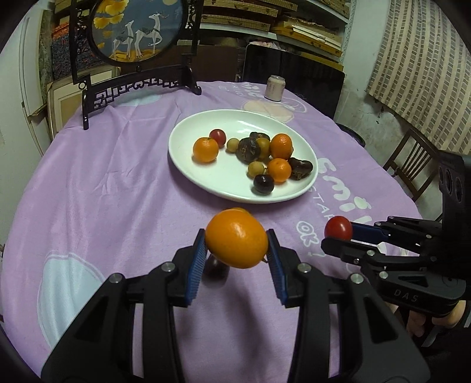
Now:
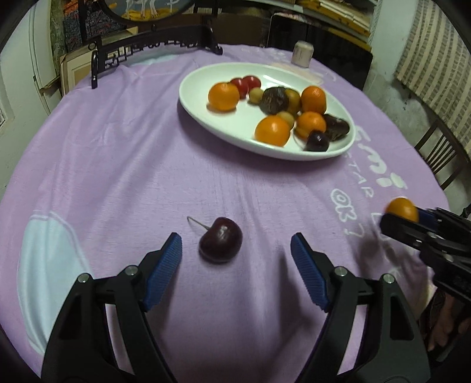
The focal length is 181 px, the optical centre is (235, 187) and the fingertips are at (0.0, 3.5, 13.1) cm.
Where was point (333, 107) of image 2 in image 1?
[299, 148]
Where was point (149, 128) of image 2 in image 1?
[147, 181]
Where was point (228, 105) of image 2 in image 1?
[209, 157]
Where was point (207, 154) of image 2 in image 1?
[196, 203]
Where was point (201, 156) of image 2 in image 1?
[191, 205]
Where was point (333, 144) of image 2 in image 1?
[298, 184]
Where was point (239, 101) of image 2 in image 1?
[219, 151]
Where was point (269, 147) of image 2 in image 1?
[244, 196]
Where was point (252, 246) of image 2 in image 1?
[237, 271]
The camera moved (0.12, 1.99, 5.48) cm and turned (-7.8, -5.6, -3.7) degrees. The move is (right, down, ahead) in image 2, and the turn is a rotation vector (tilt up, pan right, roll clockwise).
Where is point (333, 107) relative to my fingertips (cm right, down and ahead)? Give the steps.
In image 1: (299, 148)
Lens distortion: too large to triangulate
Depth by eye ≈ 25.2 cm
Right of the camera ≈ 16.6 cm
Down from the camera ≈ -13.5 cm
From the fingertips = (right, down, depth) − fingertips = (16.6, -13.5, 25.2) − (0.0, 3.5, 13.1) = (16.6, -17.0, 12.1) cm
Between the fingers? no
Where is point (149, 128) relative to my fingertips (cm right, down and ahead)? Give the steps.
In image 1: (147, 181)
Lens distortion: too large to triangulate
Depth by eye ≈ 18.8 cm
Right of the camera ≈ -10.1 cm
Down from the camera ≈ -6.9 cm
From the fingertips = (right, down, depth) − fingertips = (-10.1, -6.9, 18.8) − (0.0, 3.5, 13.1) = (-10.1, -10.4, 5.7) cm
Between the fingers? no
